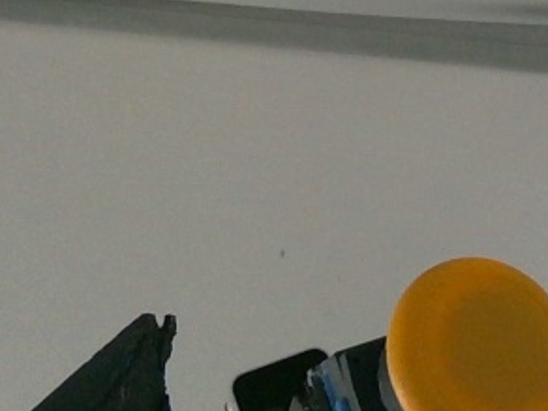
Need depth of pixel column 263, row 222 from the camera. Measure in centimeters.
86.9 cm.
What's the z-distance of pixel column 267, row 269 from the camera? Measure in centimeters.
86.2 cm.
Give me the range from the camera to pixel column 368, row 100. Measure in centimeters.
86.5 cm.
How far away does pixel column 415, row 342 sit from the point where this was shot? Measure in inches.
5.5 in.
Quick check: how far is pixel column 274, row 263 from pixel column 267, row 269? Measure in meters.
0.010 m.
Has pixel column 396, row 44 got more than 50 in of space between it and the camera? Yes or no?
No.
